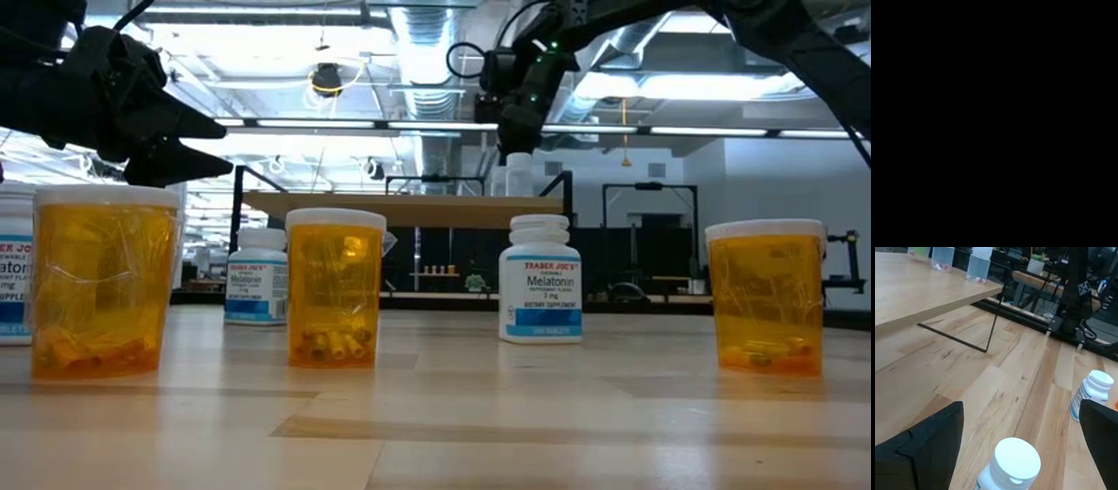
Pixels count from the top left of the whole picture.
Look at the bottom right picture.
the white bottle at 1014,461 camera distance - 175 millimetres
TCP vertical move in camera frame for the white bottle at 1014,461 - down
